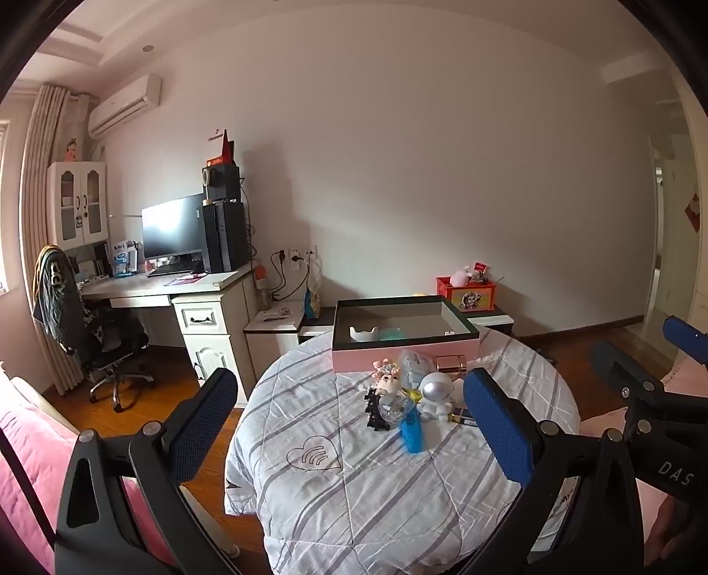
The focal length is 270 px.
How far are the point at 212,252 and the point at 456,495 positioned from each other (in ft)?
4.61

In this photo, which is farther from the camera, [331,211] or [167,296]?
[331,211]

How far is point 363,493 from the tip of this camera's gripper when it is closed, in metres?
0.21

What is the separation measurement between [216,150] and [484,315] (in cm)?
174.6

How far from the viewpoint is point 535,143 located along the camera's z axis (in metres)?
1.37

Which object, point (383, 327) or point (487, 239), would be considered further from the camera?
point (487, 239)

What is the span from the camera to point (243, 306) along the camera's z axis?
136.4 cm

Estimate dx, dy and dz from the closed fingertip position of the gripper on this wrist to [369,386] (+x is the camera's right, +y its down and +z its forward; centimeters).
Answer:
(3.5, 12.4, 30.4)

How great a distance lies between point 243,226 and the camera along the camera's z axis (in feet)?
4.78

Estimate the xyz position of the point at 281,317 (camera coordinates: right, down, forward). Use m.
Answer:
(-0.358, 0.139, 1.423)

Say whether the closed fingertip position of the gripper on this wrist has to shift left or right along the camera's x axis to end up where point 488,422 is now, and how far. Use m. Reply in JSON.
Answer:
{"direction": "right", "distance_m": 0.051}

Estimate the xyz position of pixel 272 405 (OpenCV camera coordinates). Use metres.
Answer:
(-0.119, 0.178, 0.389)

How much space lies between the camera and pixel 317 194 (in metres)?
1.52

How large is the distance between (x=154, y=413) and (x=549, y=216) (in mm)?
2886

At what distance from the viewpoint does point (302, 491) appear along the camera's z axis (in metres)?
0.24

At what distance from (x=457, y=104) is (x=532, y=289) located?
4.489 ft

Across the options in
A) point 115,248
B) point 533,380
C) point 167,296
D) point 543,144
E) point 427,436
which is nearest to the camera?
point 427,436

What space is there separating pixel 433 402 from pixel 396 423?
6.1 cm

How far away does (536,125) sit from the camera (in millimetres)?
1326

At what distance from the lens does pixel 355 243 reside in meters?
1.59

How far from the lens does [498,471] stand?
231 mm

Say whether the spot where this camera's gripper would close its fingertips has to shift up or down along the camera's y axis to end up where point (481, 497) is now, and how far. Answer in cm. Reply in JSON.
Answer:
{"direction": "down", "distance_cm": 18.6}

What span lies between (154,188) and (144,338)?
1.07 m

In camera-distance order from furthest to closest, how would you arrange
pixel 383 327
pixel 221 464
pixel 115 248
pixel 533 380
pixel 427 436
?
pixel 115 248 > pixel 221 464 > pixel 383 327 > pixel 533 380 > pixel 427 436

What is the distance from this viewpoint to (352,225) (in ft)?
5.14

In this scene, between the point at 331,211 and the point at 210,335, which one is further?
the point at 331,211

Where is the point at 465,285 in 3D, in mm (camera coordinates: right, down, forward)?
(672, -36, 1463)
